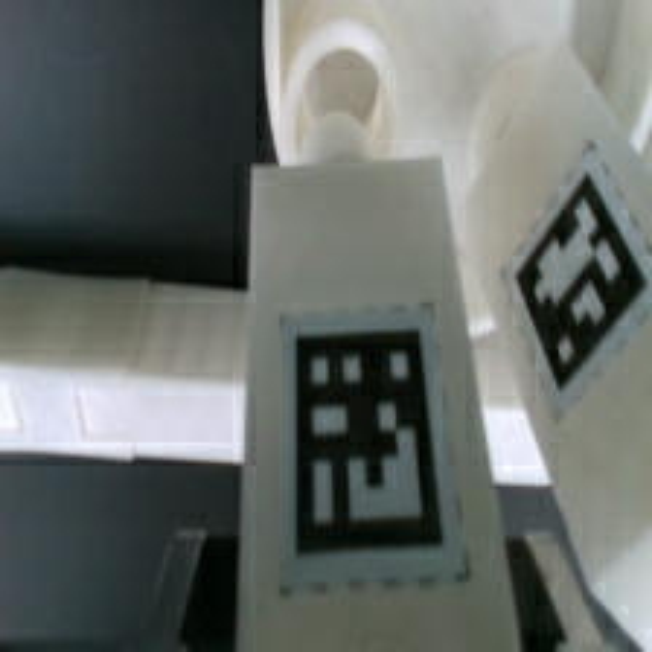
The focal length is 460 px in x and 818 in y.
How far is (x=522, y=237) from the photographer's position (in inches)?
4.48

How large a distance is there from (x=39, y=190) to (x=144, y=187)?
0.034 meters

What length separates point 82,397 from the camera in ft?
0.476

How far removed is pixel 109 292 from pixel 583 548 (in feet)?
0.481

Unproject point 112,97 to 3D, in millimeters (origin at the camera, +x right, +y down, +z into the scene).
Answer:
(-68, -39, 144)

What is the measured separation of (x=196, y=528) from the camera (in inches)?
8.27

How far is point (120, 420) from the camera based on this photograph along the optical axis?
148 millimetres

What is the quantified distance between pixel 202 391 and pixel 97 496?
0.086 metres

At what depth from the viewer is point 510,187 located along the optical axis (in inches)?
4.72

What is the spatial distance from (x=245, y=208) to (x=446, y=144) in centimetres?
6.8

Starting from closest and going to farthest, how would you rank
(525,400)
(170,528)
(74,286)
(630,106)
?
(525,400) < (630,106) < (74,286) < (170,528)

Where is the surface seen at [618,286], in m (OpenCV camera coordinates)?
(0.059, -0.004, 0.095)

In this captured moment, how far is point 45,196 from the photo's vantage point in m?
0.154

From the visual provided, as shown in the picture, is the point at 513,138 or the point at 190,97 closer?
the point at 513,138

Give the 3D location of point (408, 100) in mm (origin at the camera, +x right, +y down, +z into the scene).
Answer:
(25, -39, 144)

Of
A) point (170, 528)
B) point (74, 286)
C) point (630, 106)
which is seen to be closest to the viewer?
point (630, 106)

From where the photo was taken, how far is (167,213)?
0.157 metres

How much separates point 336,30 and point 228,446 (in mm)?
84

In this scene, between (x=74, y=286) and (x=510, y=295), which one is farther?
(x=74, y=286)

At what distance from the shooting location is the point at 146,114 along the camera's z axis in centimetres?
14.6

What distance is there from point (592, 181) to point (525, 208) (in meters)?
0.015

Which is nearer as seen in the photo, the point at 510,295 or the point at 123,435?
the point at 510,295

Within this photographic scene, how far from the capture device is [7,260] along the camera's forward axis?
161 mm
